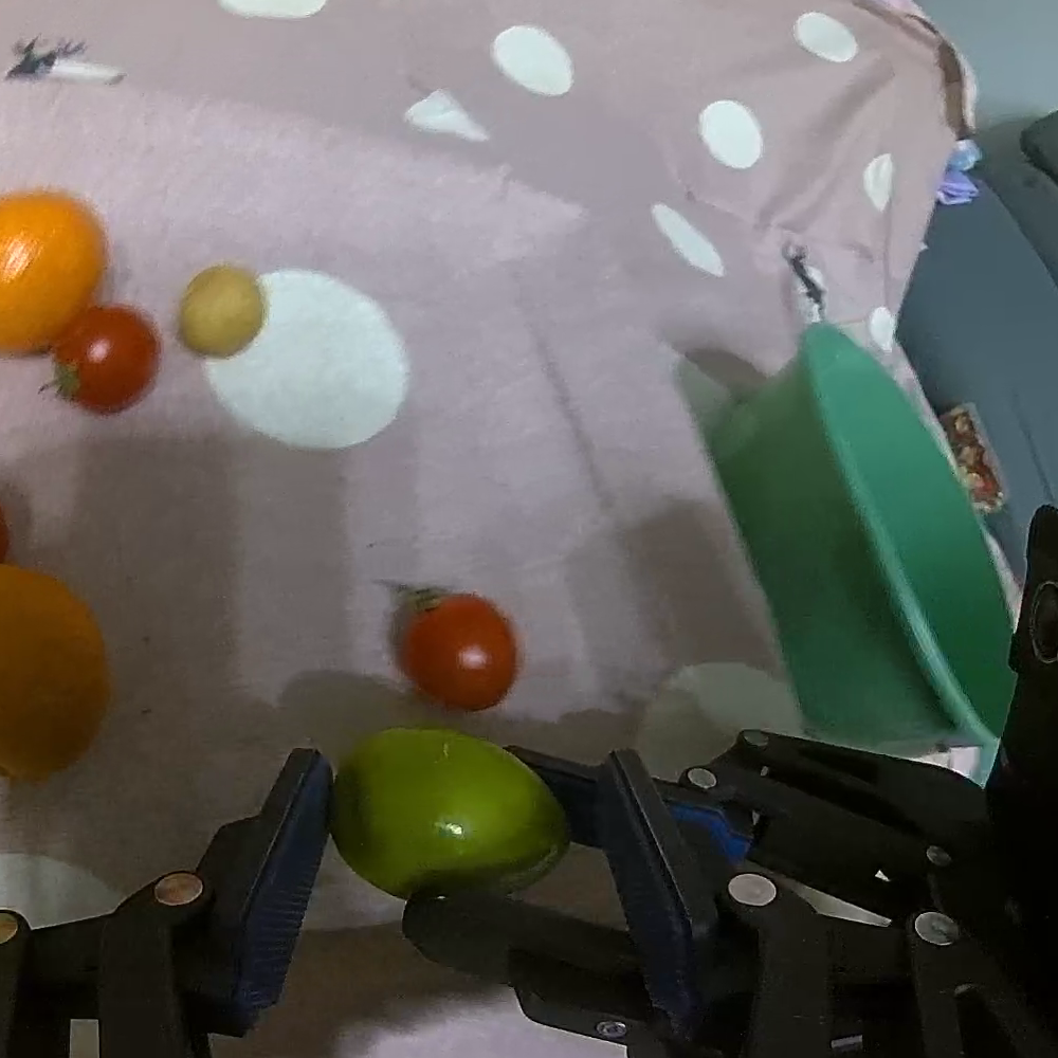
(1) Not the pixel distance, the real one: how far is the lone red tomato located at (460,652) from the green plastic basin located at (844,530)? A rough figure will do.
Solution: 13 centimetres.
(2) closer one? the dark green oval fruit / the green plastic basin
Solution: The dark green oval fruit.
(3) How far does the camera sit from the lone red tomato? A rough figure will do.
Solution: 15 centimetres.
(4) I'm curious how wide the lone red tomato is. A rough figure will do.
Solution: 3 centimetres.
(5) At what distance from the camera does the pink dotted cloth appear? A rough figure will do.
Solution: 21 centimetres.
